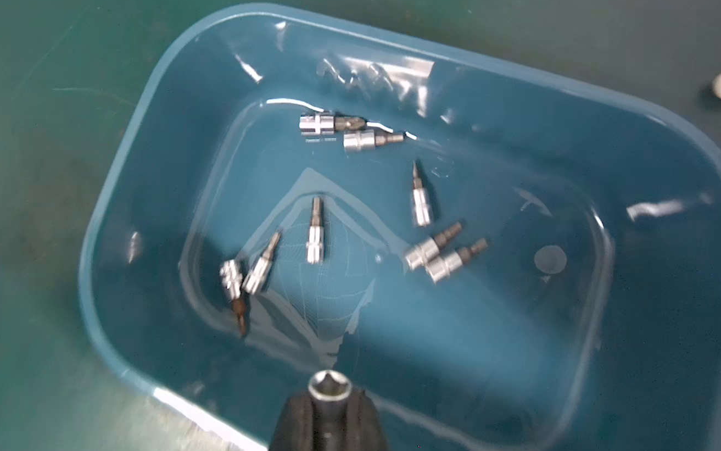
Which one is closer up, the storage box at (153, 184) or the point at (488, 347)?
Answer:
I'd say the storage box at (153, 184).
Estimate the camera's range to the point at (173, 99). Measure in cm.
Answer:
Its depth is about 17.2 cm.
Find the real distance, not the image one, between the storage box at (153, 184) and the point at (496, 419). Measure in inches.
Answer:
Looks like 8.2 in.
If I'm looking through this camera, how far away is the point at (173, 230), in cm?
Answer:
The depth is 20.5 cm.
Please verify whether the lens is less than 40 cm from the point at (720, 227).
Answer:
yes
